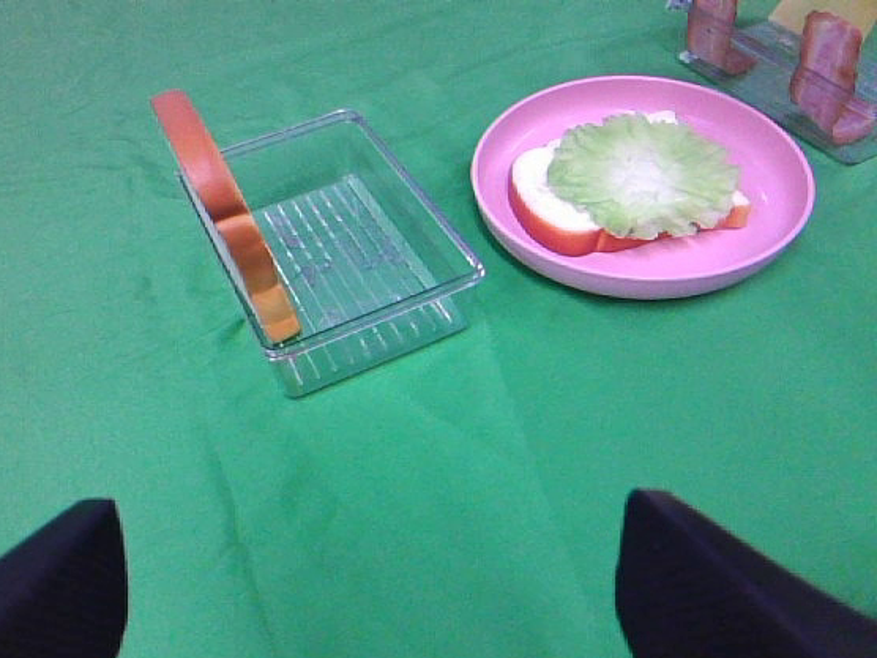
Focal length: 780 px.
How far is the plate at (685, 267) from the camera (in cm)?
47.1
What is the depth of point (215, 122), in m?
0.636
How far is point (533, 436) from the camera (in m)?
0.417
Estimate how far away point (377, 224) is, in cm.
53.7
